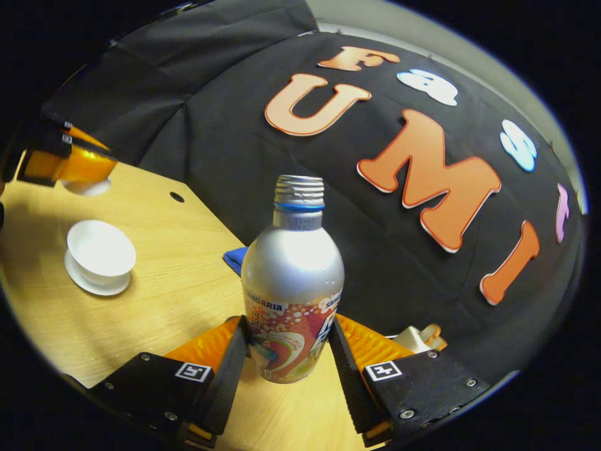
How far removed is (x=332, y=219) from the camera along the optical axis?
1.650 feet

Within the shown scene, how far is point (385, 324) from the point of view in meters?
0.455

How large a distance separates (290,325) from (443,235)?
47.9 centimetres

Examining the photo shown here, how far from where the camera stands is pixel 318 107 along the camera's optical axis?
52.5cm

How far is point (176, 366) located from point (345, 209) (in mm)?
483

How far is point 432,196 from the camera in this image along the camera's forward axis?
417 mm

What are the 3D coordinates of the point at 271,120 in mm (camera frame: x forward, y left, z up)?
(556, 86, 381)

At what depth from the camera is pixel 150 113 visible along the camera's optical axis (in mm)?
476

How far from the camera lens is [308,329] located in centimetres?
9.7

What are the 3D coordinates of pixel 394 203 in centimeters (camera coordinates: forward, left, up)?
(45.3, -23.0, 6.1)

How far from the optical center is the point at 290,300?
88 mm

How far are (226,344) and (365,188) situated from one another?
0.473 meters

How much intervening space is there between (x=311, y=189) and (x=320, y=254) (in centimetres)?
3.6

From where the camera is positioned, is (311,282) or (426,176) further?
(426,176)

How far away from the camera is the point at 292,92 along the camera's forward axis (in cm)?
55.1

